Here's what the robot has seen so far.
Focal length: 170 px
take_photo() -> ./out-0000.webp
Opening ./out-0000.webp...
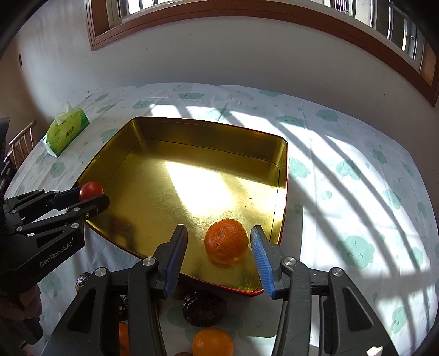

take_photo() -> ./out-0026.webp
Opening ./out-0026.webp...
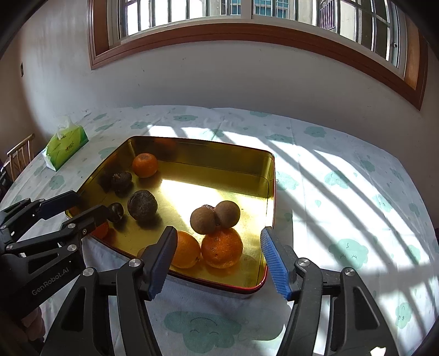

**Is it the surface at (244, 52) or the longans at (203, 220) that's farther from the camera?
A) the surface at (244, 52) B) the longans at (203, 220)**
A) the surface at (244, 52)

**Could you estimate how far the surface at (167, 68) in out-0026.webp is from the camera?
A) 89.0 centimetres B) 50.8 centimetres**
B) 50.8 centimetres

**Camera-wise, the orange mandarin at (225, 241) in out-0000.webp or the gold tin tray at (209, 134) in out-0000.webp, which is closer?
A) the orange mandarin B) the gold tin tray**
A) the orange mandarin

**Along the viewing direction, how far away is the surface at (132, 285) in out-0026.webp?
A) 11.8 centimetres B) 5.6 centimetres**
B) 5.6 centimetres

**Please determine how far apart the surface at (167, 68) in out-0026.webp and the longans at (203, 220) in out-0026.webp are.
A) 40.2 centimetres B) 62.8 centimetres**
B) 62.8 centimetres

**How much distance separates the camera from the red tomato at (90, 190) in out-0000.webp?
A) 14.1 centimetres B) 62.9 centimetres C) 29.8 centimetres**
A) 14.1 centimetres

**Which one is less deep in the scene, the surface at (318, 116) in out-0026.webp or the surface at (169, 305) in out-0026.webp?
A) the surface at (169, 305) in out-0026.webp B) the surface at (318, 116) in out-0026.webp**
A) the surface at (169, 305) in out-0026.webp

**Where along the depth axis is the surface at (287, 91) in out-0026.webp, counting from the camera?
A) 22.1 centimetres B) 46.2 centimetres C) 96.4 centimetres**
B) 46.2 centimetres

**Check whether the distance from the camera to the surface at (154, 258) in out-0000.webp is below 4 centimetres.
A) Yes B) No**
B) No

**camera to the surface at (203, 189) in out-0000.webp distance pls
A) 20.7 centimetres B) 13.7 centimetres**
A) 20.7 centimetres

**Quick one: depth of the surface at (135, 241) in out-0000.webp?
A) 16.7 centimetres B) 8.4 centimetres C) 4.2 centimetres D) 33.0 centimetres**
A) 16.7 centimetres

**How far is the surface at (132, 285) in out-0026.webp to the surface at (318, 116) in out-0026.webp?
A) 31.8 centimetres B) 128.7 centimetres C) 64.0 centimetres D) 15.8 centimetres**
C) 64.0 centimetres

